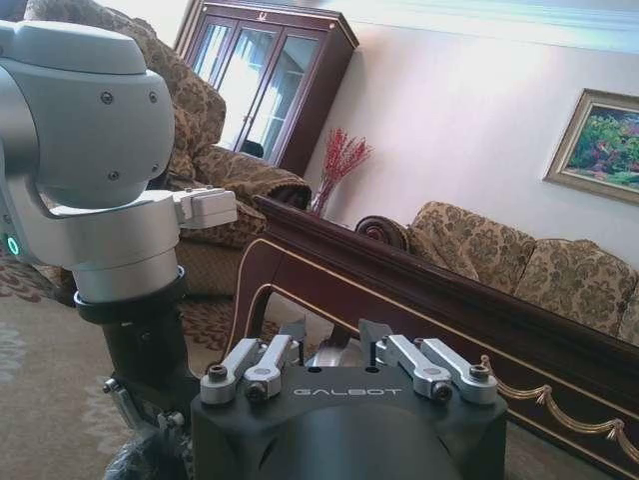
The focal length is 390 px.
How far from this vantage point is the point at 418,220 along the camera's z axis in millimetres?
2656

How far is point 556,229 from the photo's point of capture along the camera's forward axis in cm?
256.0

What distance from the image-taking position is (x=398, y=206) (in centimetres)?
305.2

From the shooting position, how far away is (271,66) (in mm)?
3277

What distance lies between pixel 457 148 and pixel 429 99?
1.552 ft

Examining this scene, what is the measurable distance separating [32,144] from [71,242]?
55mm

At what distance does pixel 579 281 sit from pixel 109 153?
2589mm

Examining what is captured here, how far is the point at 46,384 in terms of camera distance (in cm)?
76.6

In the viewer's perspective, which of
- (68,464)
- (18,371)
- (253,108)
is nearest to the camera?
(68,464)

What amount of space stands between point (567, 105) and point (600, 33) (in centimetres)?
50.9

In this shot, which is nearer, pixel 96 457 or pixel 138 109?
pixel 138 109

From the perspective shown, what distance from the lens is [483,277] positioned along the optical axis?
2.355 meters

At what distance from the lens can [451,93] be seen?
2986 mm

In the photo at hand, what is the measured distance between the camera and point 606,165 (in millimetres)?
2479

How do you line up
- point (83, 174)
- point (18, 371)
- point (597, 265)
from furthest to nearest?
point (597, 265), point (18, 371), point (83, 174)

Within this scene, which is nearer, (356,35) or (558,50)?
(558,50)

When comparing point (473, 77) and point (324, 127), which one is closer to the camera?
point (473, 77)

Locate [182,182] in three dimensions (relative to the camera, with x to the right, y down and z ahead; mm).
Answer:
(-440, -200, 1297)

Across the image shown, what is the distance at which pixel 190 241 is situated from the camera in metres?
1.419

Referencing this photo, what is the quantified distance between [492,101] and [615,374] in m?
2.650

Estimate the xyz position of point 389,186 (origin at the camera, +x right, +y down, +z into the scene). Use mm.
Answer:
(596, -444, 3102)

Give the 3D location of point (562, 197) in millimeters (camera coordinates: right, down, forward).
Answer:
(1643, -299, 2569)

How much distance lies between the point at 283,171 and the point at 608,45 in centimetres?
241.3
